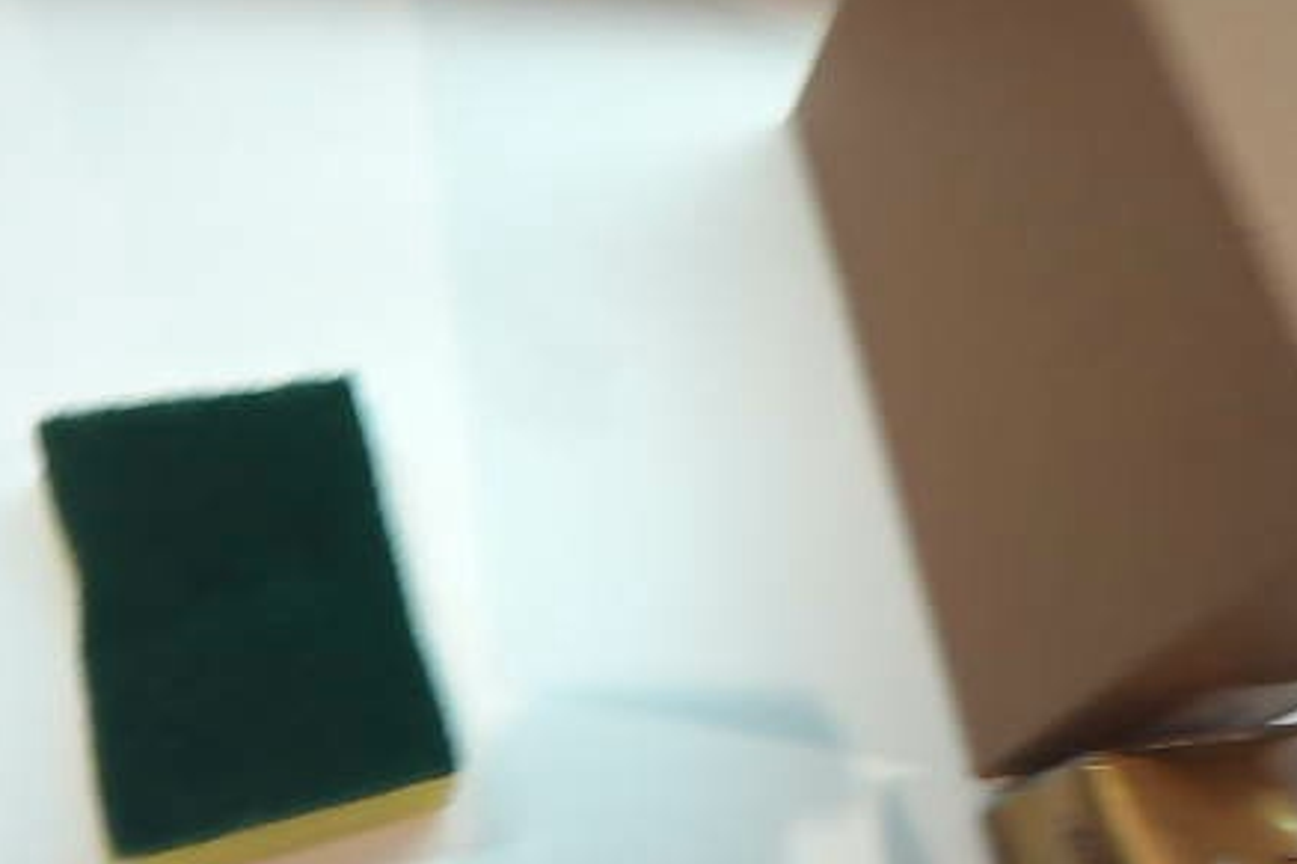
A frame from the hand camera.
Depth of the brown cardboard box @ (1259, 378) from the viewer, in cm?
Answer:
25.2cm.
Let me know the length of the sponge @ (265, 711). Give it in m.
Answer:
0.104m.
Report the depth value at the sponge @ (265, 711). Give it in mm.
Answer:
284mm.
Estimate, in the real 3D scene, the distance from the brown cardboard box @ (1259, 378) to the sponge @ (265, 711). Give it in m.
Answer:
0.213m.
